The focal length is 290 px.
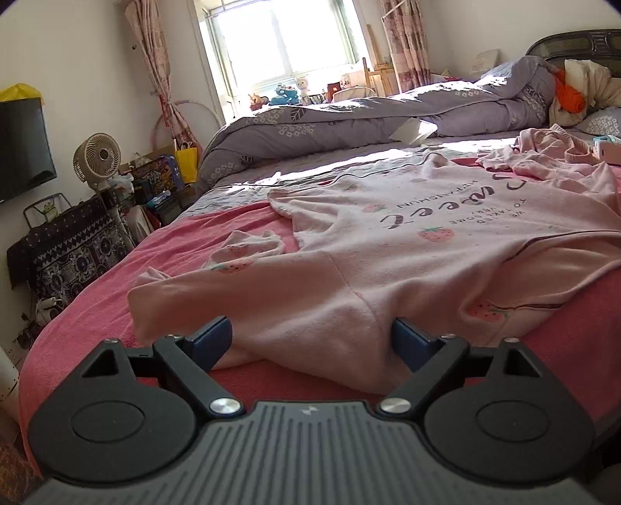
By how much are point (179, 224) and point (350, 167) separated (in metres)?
0.462

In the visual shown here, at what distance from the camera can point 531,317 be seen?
0.449ft

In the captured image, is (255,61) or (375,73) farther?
(255,61)

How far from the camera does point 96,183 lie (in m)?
1.162

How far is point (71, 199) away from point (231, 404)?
189.9 centimetres

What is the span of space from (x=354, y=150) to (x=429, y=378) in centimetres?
104.7

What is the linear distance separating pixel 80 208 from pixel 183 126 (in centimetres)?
146.8

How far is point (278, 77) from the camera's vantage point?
9.227 feet

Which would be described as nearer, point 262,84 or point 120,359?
point 120,359

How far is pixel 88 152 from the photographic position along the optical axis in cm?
104.5

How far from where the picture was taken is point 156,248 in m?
0.426

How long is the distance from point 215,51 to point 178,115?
1074 mm

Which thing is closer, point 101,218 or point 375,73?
point 101,218

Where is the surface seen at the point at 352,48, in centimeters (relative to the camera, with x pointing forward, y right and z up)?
(254.8, 43.9, 220.4)

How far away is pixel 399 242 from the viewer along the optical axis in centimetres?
21.3

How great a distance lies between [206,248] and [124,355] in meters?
0.340

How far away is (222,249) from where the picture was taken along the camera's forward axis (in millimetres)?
336

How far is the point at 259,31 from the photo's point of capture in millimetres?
2545

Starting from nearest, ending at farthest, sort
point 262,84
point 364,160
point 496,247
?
point 496,247 → point 364,160 → point 262,84

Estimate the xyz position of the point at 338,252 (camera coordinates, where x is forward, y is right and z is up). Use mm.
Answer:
(202, 18, 0)

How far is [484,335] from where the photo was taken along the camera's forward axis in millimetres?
140

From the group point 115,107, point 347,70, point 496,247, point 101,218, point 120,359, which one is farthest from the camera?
point 347,70

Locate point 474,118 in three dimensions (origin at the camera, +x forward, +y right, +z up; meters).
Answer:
(0.931, 0.646, 0.533)
